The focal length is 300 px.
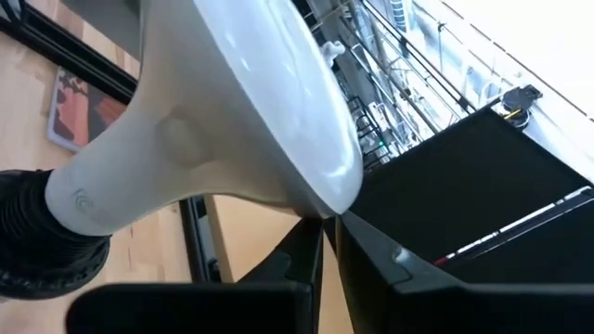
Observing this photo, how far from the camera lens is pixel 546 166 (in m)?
1.018

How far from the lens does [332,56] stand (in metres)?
3.121

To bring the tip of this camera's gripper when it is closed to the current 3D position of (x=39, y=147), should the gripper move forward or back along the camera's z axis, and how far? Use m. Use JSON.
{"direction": "forward", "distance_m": 0.241}

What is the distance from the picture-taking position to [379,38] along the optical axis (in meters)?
4.767

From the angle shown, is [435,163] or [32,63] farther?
[435,163]

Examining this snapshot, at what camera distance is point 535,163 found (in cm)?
103.3

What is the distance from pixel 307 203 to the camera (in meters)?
0.097

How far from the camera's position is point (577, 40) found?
263.8 cm

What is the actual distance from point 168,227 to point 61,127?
0.646 ft

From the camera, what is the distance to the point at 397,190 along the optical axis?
3.919 feet

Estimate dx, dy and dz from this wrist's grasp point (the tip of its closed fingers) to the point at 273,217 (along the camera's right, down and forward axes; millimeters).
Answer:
(-82, 117, 727)

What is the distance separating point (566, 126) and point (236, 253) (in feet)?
12.167

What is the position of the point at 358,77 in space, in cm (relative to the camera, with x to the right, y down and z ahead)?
(97.8, -149.4, 491.0)

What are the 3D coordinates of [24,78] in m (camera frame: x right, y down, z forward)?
(-0.353, -0.116, 0.383)

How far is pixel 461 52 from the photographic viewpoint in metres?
3.774

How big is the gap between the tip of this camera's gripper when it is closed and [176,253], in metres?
0.410

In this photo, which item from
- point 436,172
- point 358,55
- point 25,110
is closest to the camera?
point 25,110

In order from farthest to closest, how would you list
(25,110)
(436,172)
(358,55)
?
(358,55) → (436,172) → (25,110)

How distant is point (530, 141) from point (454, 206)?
1.183ft

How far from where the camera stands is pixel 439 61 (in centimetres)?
412.7

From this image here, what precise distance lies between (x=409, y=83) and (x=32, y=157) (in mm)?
4863

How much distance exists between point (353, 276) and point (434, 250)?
43.66 inches

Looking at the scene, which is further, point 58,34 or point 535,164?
point 535,164

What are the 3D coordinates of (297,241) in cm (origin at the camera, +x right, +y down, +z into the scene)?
(0.0, 1.9, 7.7)

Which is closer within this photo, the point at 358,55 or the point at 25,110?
the point at 25,110

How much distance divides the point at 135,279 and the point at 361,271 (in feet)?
1.253

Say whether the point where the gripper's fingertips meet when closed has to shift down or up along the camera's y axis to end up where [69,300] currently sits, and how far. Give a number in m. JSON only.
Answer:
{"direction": "down", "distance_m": 0.111}
